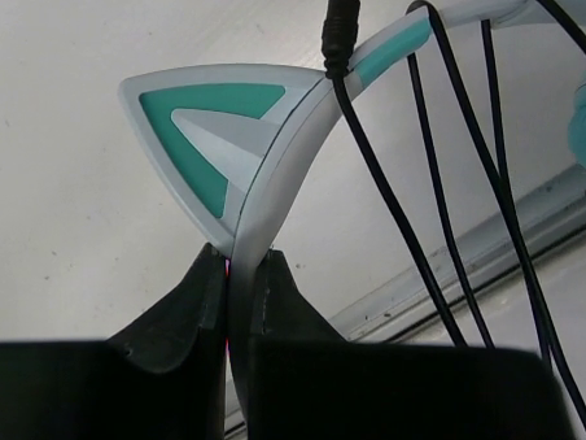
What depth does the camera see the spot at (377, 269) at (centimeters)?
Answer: Approximately 35.5 cm.
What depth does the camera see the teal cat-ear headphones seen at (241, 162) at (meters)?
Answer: Approximately 0.128 m.
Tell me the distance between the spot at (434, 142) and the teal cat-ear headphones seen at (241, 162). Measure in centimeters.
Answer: Approximately 21.8 cm.
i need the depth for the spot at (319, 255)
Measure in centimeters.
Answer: Approximately 36.1 cm.
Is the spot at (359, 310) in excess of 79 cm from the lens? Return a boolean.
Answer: False
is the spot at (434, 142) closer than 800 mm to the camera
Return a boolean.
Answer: True
